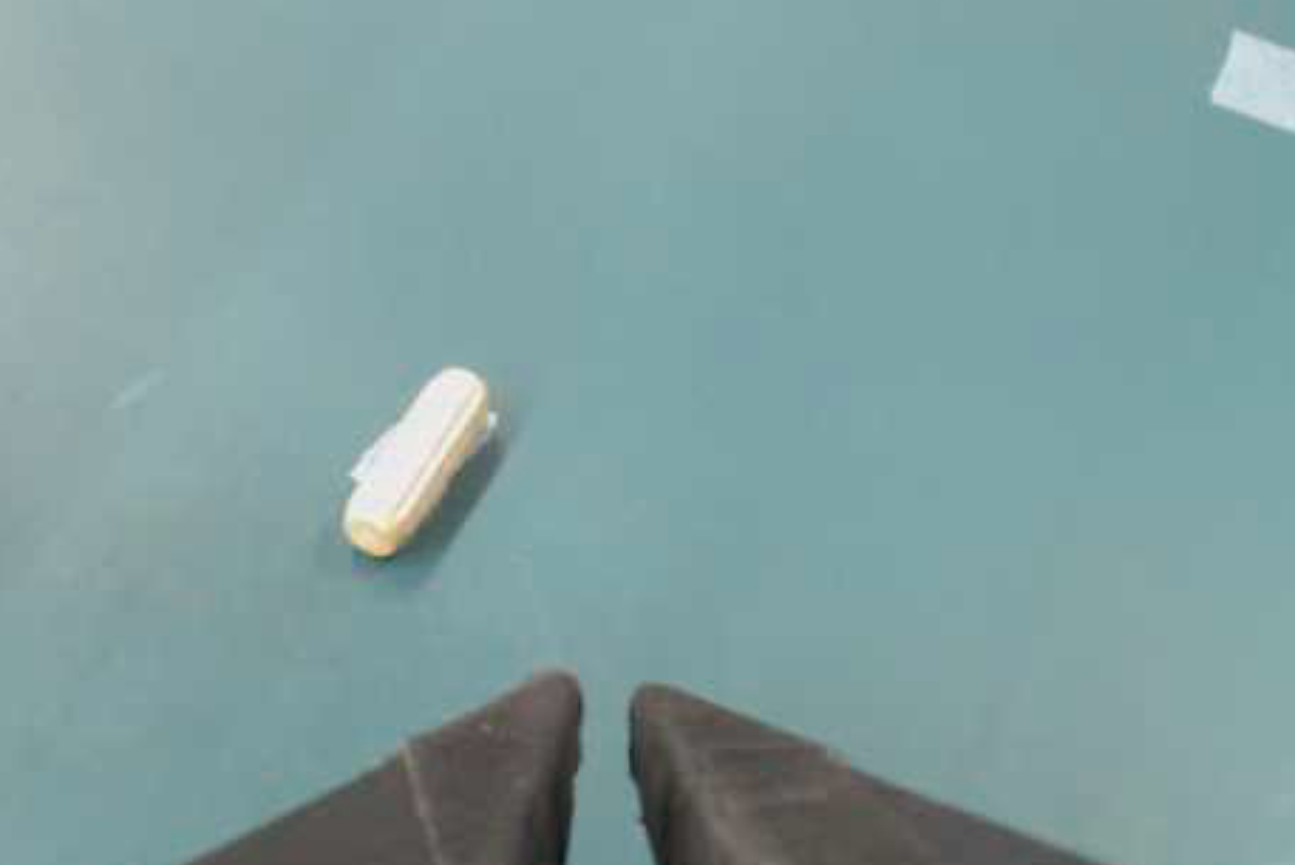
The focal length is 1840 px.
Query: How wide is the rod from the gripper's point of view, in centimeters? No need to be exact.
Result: 1 centimeter
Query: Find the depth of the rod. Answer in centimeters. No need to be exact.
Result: 21 centimeters
